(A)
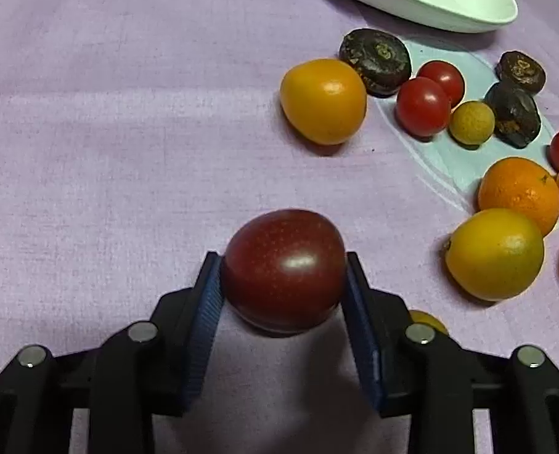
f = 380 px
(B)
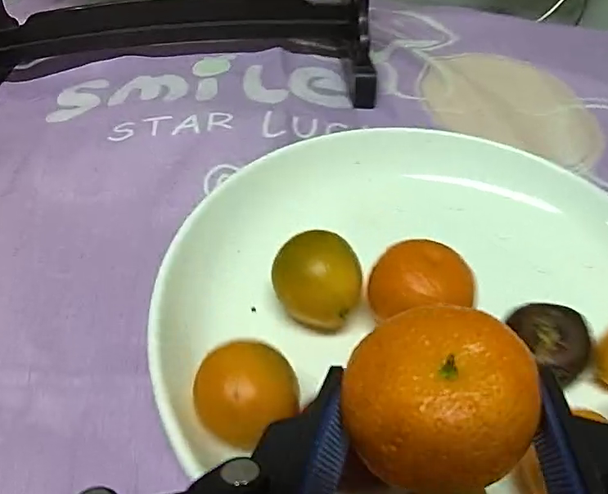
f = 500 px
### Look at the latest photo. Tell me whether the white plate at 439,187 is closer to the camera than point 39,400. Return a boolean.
false

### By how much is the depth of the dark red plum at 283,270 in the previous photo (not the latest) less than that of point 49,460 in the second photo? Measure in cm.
6.9

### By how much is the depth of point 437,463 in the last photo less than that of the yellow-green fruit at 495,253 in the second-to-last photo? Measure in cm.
2.9

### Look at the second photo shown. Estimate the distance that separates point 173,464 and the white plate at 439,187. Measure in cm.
19.9

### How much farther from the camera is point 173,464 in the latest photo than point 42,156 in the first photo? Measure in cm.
4.3

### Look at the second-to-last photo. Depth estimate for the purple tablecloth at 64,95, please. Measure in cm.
14.6

